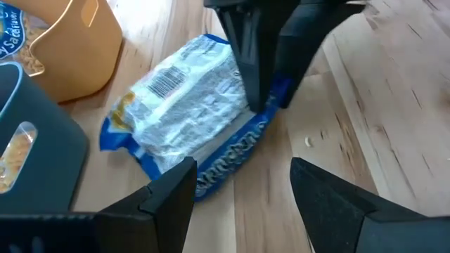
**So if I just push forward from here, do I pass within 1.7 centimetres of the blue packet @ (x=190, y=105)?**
No

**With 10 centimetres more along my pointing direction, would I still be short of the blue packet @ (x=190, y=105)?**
No

